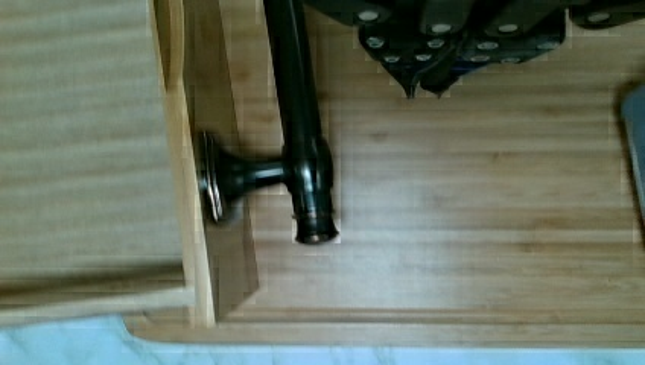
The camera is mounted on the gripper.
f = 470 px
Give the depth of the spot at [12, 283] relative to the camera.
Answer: roughly 31.9 cm
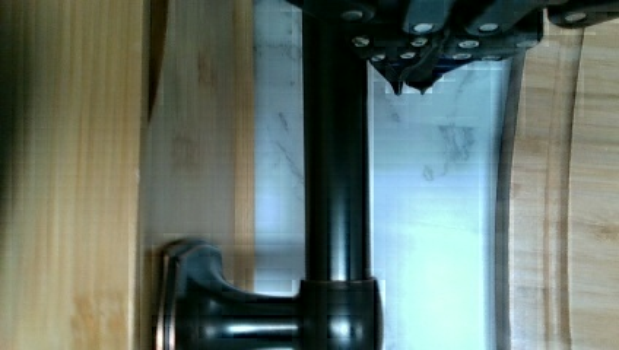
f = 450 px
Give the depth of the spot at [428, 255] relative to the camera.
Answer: roughly 19.9 cm
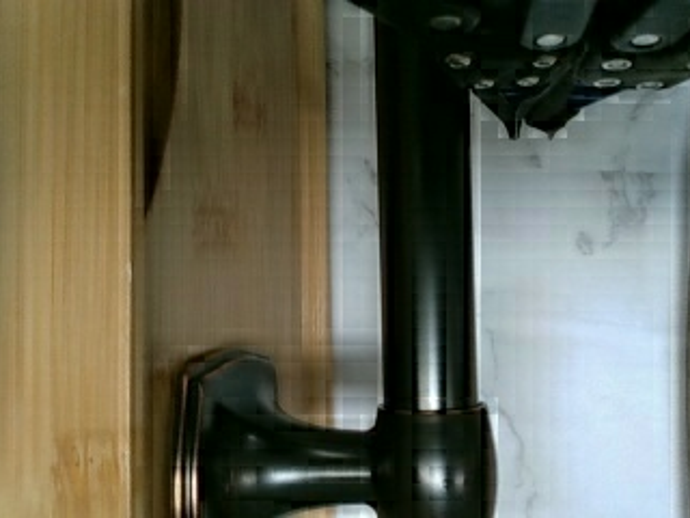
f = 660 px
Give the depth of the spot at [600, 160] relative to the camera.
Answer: roughly 19.2 cm
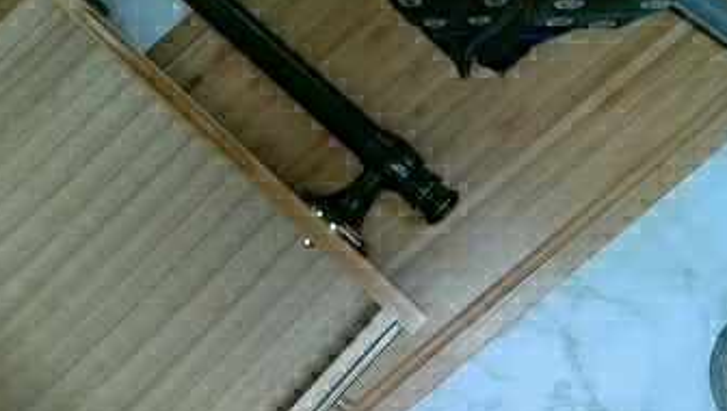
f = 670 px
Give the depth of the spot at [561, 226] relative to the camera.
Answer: roughly 41.8 cm
